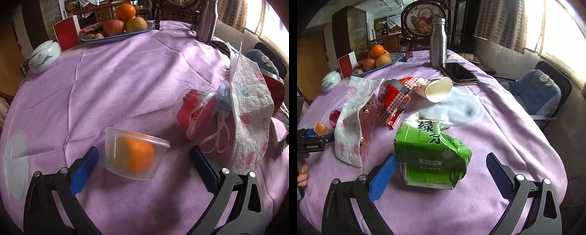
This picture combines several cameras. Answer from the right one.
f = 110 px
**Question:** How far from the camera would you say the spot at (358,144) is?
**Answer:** 5.2in

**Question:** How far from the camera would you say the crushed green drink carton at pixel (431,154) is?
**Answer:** 3.7in

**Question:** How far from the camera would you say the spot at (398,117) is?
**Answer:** 8.0in

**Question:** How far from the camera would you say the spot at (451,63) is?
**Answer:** 15.8in

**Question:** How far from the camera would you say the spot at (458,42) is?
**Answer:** 59.2in

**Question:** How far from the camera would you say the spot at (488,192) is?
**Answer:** 4.6in

